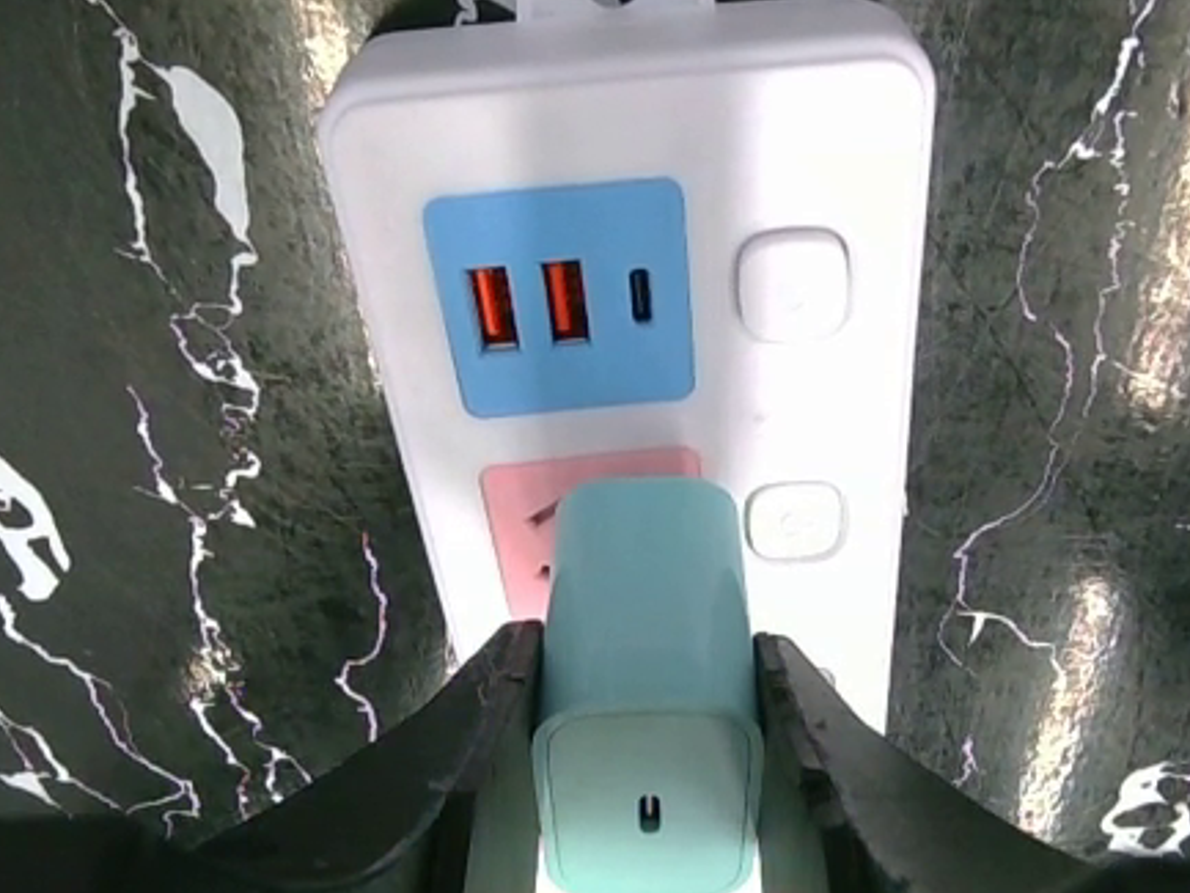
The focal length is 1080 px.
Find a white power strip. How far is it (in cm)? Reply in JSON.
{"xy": [630, 223], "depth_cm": 14.0}
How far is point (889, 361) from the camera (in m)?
0.155
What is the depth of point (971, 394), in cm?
19.5
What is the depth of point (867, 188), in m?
0.139
